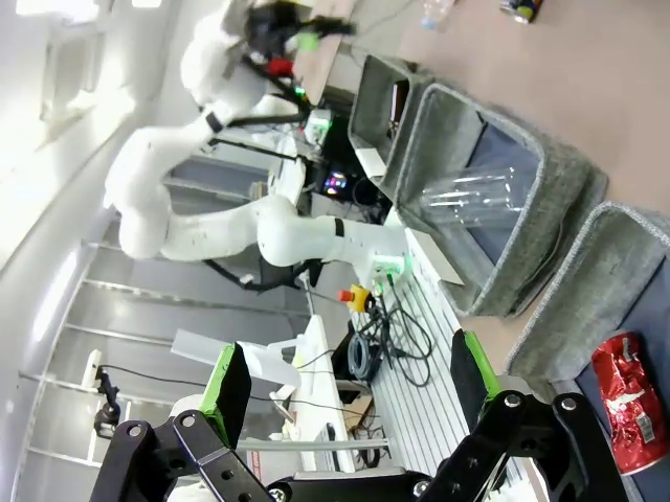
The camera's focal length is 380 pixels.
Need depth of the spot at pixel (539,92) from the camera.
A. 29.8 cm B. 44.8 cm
B

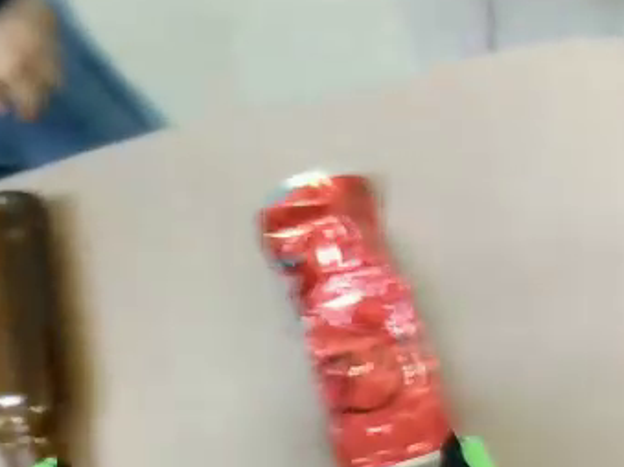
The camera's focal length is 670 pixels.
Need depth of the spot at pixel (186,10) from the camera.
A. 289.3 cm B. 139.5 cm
B

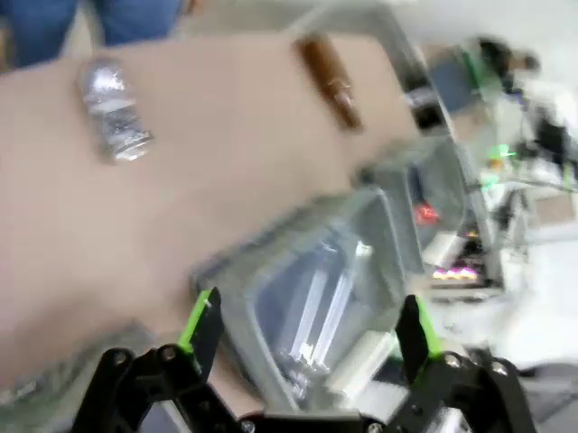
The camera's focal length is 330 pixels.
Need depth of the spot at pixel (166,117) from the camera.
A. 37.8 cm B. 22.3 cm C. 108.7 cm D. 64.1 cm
A

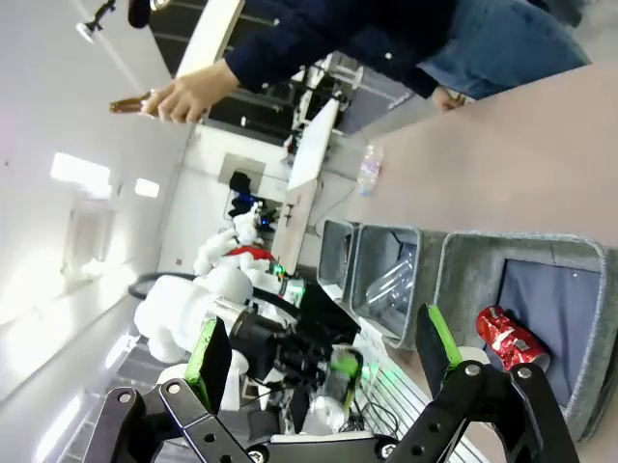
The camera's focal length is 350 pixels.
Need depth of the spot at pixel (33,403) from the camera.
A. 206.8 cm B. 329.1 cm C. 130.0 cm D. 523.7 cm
A

